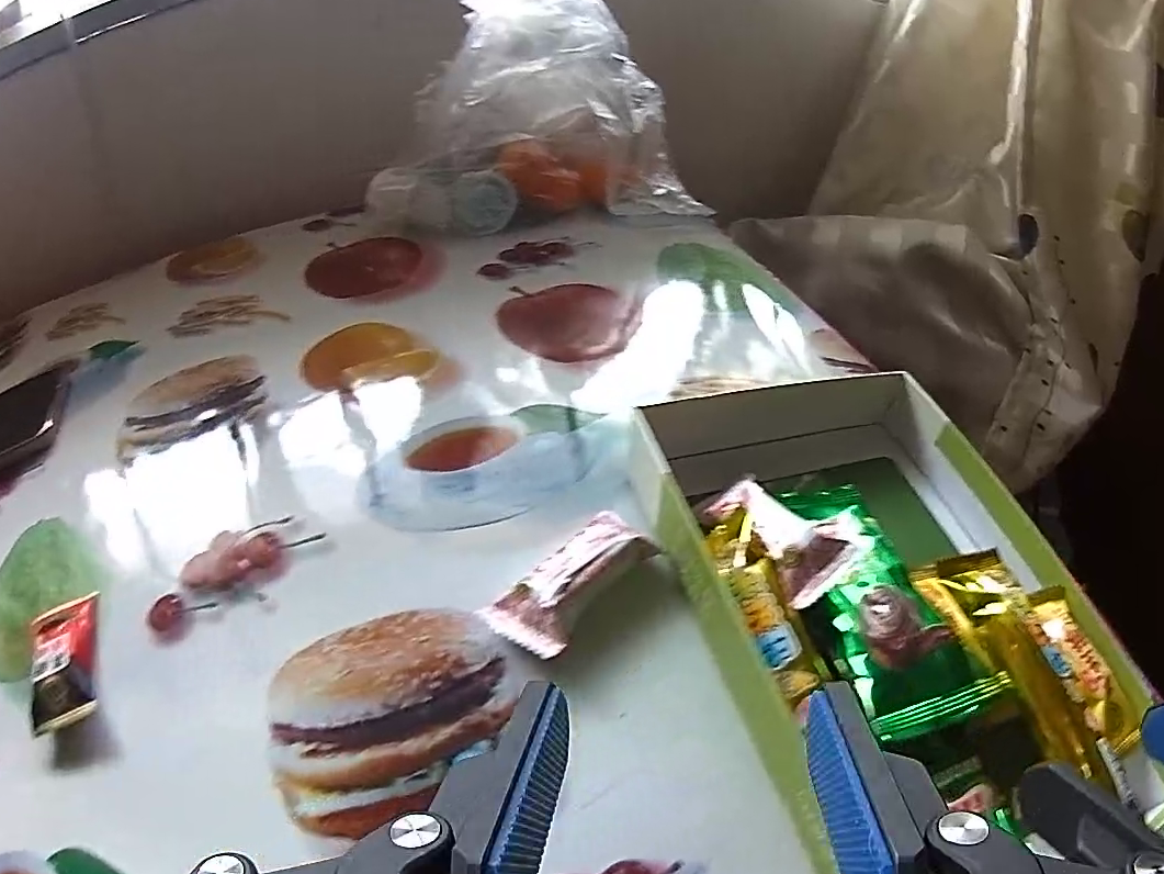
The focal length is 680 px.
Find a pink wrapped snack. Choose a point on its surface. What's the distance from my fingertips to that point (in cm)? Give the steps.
Where the fingertips would meet: pixel (679, 706), depth ≈ 13.1 cm
Pink wrapped snack: pixel (572, 584), depth ≈ 23.6 cm
Forward = object depth − fingertip depth = 23.6 − 13.1 = 10.5 cm
Right of the fingertips ≈ -3.8 cm
Down from the fingertips ≈ -1.6 cm
Total distance = √(forward² + right² + down²) = √(10.5² + (-3.8)² + (-1.6)²) = 11.3 cm
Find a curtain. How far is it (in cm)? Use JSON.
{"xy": [1004, 155], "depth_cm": 53.3}
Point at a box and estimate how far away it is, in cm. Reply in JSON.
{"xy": [772, 409], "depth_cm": 30.5}
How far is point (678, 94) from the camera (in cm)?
54.3
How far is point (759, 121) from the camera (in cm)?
59.8
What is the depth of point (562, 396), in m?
0.327
